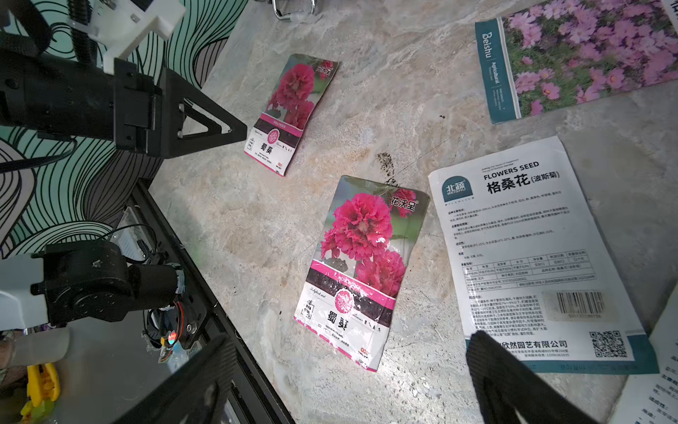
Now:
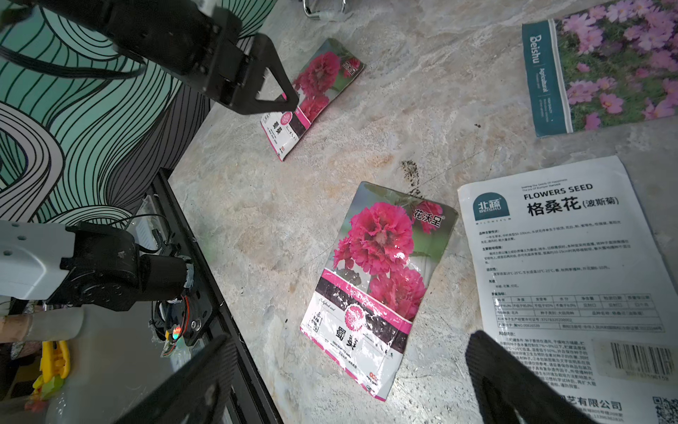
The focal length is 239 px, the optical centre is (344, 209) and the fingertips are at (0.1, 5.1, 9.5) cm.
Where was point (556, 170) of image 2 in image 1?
[509, 152]
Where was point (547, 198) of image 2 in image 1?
[503, 177]
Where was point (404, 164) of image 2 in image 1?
[380, 156]
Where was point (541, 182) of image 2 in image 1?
[497, 163]
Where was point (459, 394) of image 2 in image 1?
[439, 355]
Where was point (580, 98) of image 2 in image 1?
[525, 87]
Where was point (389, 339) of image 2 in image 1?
[376, 315]
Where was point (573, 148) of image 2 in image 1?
[522, 131]
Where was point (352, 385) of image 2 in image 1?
[346, 362]
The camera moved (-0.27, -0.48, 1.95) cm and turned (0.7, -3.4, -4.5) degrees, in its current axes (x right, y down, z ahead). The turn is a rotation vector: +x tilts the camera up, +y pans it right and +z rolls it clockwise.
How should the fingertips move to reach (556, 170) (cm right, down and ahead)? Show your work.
Same point in image 1: (509, 152)
Lens distortion: small
With the camera's turn undone = (509, 152) rotated by (-0.7, 3.4, 4.5) degrees = (534, 167)
Shift in x = 534 - 556 = -22 px
Pixels from centre = 534 - 344 = 190 px
Depth = (focal length * move right - pixels from centre * move ahead) / shift = (239 * (-0.27) - 190 * 1.95) / (-22) = (-64.53 - 370.5) / (-22) = -435.03 / (-22) = 19.8 cm
Right of the camera ≈ 17.6 cm
Down from the camera ≈ -3.0 cm
Offset = (right, down, depth) - fingertips = (17.6, -3.0, 19.8) - (0.1, 5.1, 9.5) = (17.5, -8.1, 10.3) cm
If I closed now, would that point be between the fingertips? no
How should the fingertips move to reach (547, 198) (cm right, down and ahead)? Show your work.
Same point in image 1: (503, 177)
Lens distortion: small
With the camera's turn undone = (503, 177) rotated by (-0.7, 3.4, 4.5) degrees = (526, 192)
Shift in x = 526 - 547 = -21 px
Pixels from centre = 526 - 344 = 182 px
Depth = (focal length * move right - pixels from centre * move ahead) / shift = (239 * (-0.27) - 182 * 1.95) / (-21) = (-64.53 - 354.9) / (-21) = -419.43 / (-21) = 20.0 cm
Right of the camera = (x - centre x) * depth / focal length = (547 - 344) * 20.0 / 239 = 17.0 cm
Down from the camera = (y - centre y) * depth / focal length = (198 - 209) * 20.0 / 239 = -0.9 cm
Offset = (right, down, depth) - fingertips = (17.0, -0.9, 20.0) - (0.1, 5.1, 9.5) = (16.9, -6.0, 10.5) cm
If I closed now, would that point be between the fingertips? no
